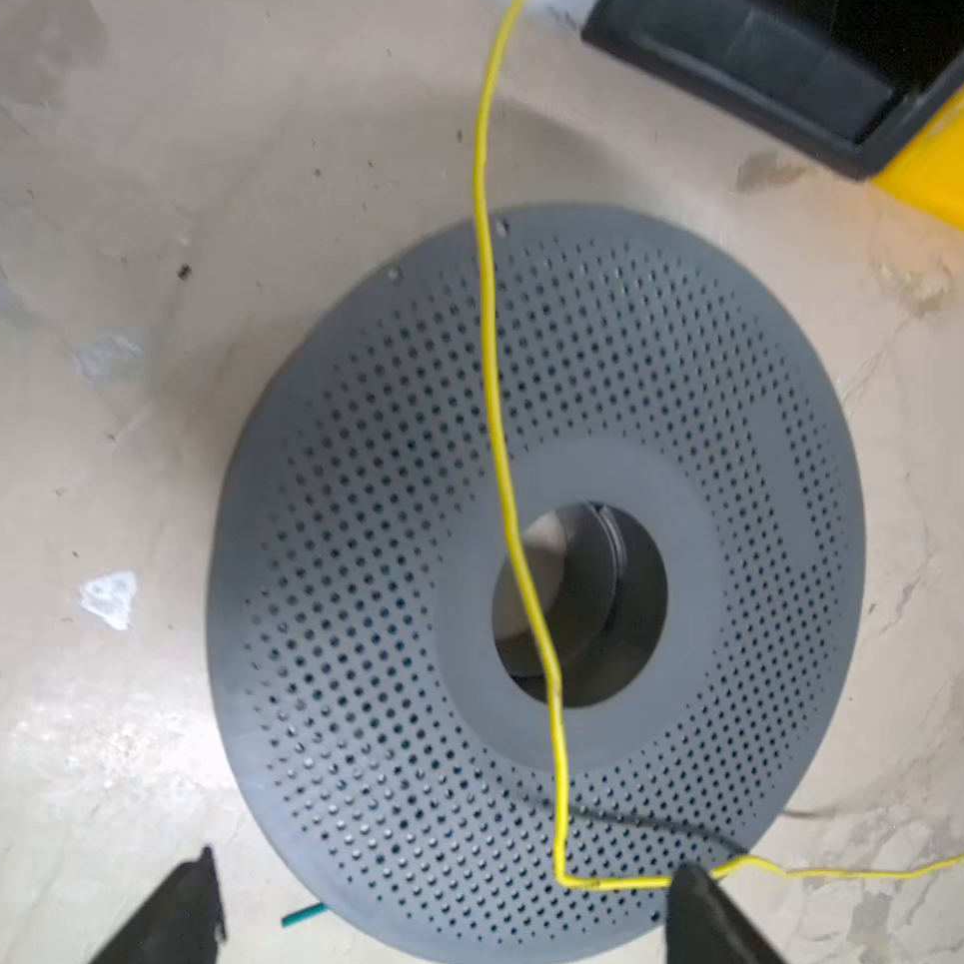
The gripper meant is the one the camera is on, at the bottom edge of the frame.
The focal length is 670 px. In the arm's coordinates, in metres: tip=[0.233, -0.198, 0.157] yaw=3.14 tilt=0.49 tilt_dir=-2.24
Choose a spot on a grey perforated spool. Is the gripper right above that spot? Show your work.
Grey perforated spool: pixel (675, 415)
Going straight down, the gripper lands at: (337, 713)
Gap right in the image ≈ 0.095 m
Gap up in the image ≈ 0.070 m
Image right, in the arm's axes = (cos(yaw), sin(yaw)) = (cos(3.14), sin(3.14)) = (-1.000, 0.002)
Image up, in the arm's axes = (-sin(yaw), cos(yaw)) = (-0.002, -1.000)
Move = gap right × image right + gap up × image up = 0.095 × (-1.000, 0.002) + 0.070 × (-0.002, -1.000) = (-0.095, -0.070) m
New position = tip + move = (0.233, -0.198) + (-0.095, -0.070) = (0.138, -0.268) m
Length of the move = √((-0.095)² + (-0.070)²) = 0.118 m
Lined up (within 0.02 m)? 0.118 ≥ 0.02, so no
